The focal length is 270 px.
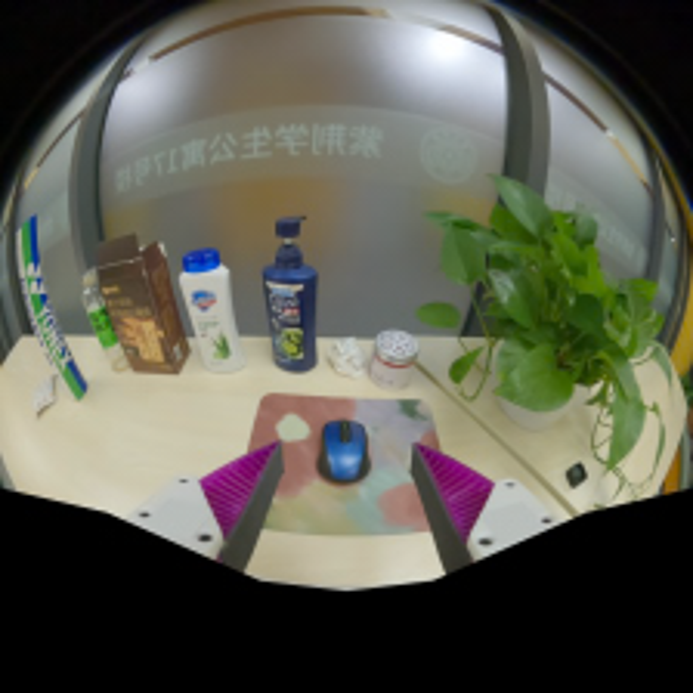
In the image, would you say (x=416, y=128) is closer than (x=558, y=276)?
No

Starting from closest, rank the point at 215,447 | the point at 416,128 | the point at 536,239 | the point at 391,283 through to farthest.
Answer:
the point at 536,239, the point at 215,447, the point at 416,128, the point at 391,283

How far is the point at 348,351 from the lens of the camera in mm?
450

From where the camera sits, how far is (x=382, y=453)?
0.33 meters

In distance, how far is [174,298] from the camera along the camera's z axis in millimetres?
388

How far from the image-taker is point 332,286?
56.5cm

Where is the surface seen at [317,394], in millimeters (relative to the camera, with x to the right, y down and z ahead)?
(-46, 75, 409)

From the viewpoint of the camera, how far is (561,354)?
233mm

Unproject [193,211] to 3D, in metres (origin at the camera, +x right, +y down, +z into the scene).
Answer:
(-0.312, -0.271, 0.434)

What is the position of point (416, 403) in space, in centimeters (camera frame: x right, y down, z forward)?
(10.6, 8.9, 40.2)

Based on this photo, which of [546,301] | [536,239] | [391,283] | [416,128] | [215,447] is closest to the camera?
[536,239]

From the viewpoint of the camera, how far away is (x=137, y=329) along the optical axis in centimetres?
34.3

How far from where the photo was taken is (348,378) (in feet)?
1.44

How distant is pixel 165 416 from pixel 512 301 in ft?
1.61

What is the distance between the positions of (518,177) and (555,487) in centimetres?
54.7

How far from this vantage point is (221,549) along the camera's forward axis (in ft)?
0.20

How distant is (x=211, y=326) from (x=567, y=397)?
45.5cm

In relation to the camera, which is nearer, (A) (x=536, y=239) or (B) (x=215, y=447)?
(A) (x=536, y=239)

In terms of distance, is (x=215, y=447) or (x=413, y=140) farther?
(x=413, y=140)

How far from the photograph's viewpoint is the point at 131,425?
31.3cm

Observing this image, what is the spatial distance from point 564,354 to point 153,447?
1.807 feet

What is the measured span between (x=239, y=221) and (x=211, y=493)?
50.4cm

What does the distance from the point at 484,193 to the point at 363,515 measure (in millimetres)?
592
